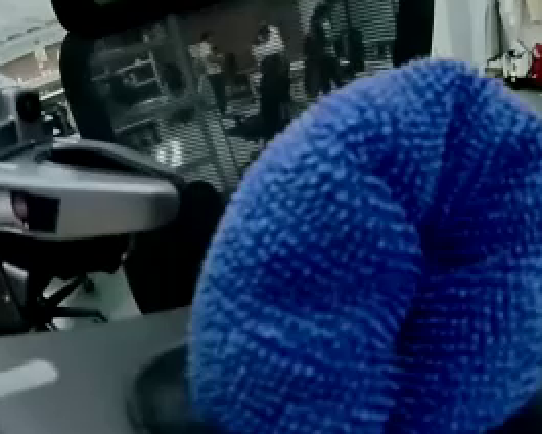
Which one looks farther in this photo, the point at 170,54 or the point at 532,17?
the point at 532,17

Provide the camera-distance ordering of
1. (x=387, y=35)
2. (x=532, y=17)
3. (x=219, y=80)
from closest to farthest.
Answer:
1. (x=387, y=35)
2. (x=219, y=80)
3. (x=532, y=17)

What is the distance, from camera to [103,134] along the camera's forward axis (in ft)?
1.485

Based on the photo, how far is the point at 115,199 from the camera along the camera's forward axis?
16.0cm

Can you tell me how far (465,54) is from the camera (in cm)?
275.3

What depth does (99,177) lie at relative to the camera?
0.172m

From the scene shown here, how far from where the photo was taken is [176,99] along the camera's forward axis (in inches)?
15.30

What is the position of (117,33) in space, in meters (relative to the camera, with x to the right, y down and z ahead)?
(-0.225, -0.233, 0.376)

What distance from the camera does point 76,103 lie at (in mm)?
419

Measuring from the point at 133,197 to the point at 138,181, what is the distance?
0.017 metres

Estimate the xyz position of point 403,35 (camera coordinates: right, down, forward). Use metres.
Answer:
(0.120, -0.168, 0.236)

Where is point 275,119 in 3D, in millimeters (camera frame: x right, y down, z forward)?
(2, -107, 338)

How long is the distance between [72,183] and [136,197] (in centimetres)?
3.4

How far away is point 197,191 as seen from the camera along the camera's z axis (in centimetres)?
40.9

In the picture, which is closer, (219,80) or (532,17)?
(219,80)

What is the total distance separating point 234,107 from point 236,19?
0.333 ft

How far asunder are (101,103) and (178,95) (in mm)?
147

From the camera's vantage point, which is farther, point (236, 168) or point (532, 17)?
point (532, 17)

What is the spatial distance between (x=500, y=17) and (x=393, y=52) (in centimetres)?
333.0

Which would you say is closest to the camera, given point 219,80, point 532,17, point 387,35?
point 387,35

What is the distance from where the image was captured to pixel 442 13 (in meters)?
2.553

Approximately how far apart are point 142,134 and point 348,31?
0.320m

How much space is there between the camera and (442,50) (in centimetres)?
280.9
